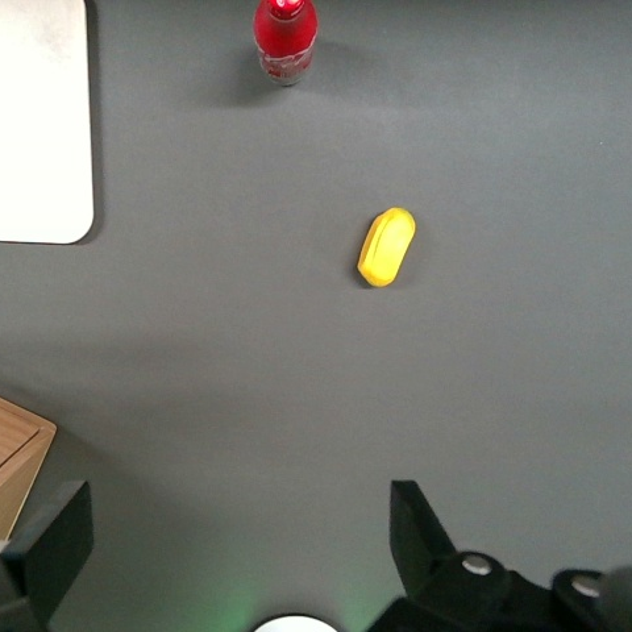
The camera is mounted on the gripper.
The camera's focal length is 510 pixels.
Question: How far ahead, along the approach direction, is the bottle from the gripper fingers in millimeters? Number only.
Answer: 232

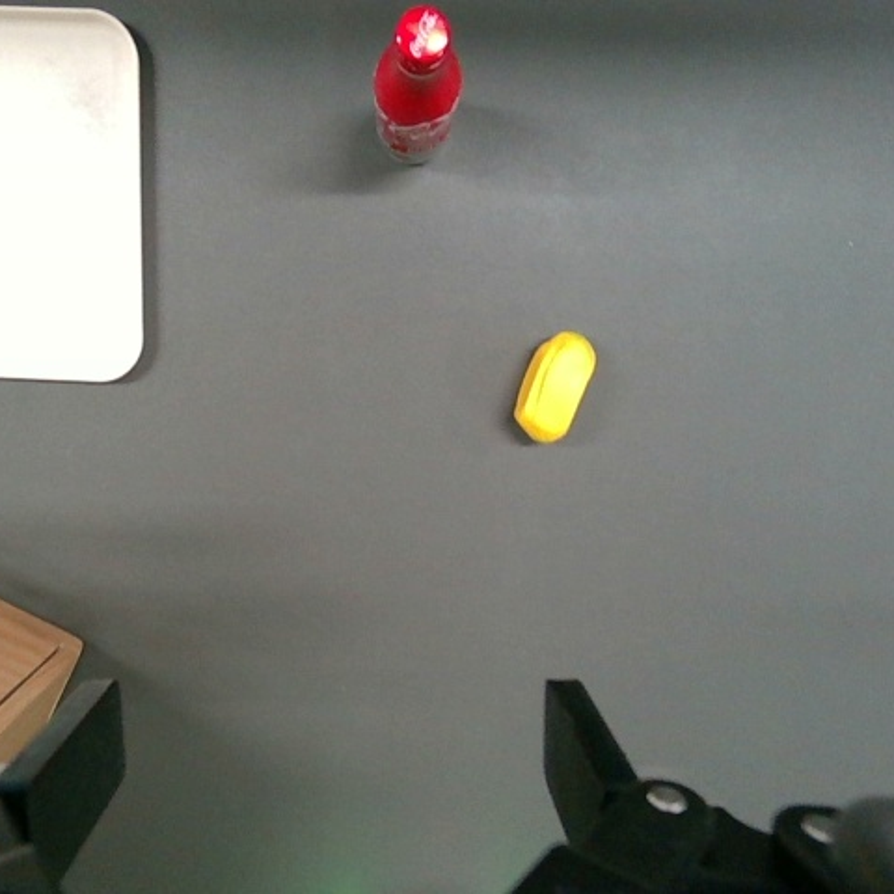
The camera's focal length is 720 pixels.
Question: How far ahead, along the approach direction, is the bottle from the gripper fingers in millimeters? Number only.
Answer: 241

